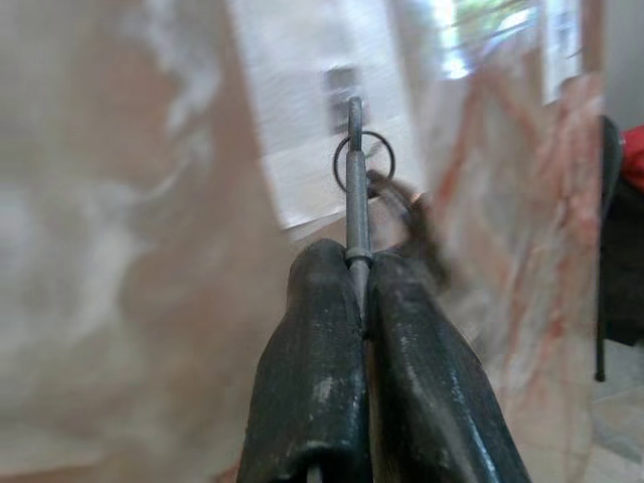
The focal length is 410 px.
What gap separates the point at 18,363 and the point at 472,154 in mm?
243

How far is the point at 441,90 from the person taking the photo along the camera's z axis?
21.9 cm

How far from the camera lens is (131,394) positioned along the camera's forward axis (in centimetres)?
11.8

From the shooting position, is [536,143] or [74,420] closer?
[74,420]

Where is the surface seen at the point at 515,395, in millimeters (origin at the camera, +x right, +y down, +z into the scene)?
(174, 142, 367)

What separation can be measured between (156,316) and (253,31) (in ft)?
0.318

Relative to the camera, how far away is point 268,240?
5.81 inches

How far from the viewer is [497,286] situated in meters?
0.307

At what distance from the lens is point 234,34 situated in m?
0.130

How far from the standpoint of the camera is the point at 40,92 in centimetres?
9.5

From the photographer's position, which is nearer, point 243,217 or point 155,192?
point 155,192

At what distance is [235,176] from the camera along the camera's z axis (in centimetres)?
13.5

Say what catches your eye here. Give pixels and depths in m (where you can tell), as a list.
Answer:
- key ring (362,162)
- hook (342,85): 0.166 m

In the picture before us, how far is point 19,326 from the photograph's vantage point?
97 mm

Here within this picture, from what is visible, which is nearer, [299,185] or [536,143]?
[299,185]

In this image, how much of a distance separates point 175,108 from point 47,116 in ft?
0.108

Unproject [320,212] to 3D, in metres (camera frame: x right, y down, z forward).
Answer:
(-0.002, -0.011, 0.164)

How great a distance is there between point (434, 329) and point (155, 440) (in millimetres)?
104
